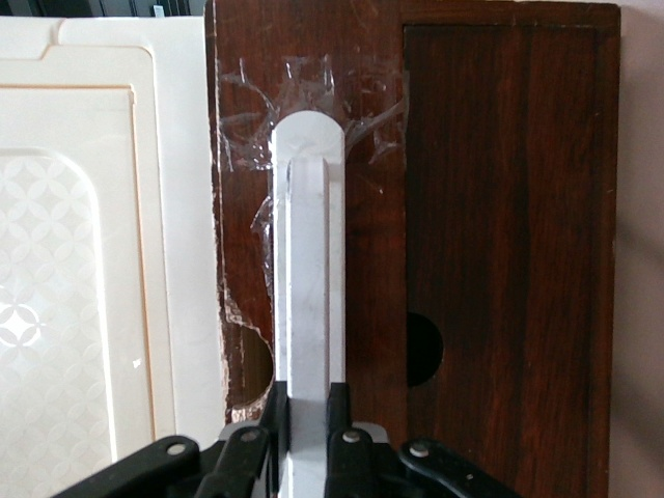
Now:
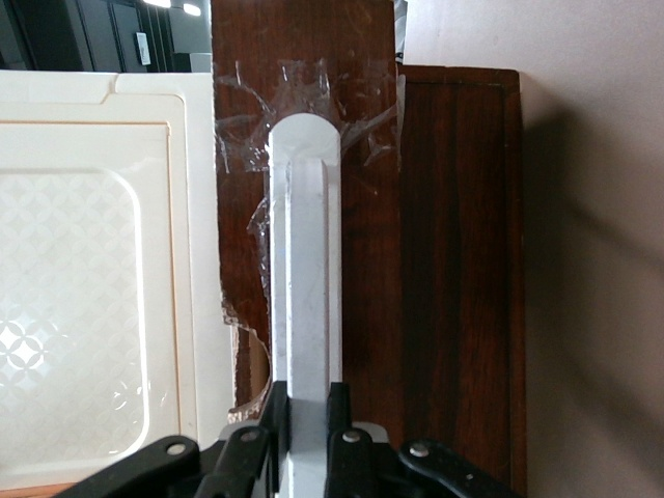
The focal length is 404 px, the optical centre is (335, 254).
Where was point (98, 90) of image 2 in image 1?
[35, 41]
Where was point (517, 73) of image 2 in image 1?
[618, 8]
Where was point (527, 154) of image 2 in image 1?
[630, 125]
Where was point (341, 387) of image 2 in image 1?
on the gripper
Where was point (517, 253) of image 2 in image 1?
[605, 264]
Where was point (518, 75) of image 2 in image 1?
[619, 11]
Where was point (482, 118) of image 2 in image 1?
[565, 76]
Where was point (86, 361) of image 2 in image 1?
[36, 398]
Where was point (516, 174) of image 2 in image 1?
[609, 155]
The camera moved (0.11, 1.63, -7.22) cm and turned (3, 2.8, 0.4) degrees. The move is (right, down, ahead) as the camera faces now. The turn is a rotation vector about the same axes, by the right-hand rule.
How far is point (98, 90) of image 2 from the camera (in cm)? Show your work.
In image 1: (35, 41)
Lens distortion: small
Corrected for the turn = (35, 41) rotated by (-3, -2.8, -0.4) degrees = (10, 62)
Disparity in x = 10 - 98 = -88 px
Pixels from centre = 10 - 335 = -325 px
Depth = (focal length * move right - pixels from centre * move ahead) / disparity = (404 * 0.11 - (-325) * (-7.22)) / (-88) = (44.44 - 2346.5) / (-88) = -2302.06 / (-88) = 26.2 cm
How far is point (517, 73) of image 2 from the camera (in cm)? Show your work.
In image 1: (618, 8)
Lens distortion: small
Corrected for the turn = (618, 8) rotated by (-3, -2.8, -0.4) degrees = (580, 41)
Disparity in x = 580 - 517 = 63 px
Pixels from centre = 580 - 335 = 245 px
Depth = (focal length * move right - pixels from centre * move ahead) / disparity = (404 * 0.11 - 245 * (-7.22)) / 63 = (44.44 - (-1768.9)) / 63 = 1813.34 / 63 = 28.8 cm
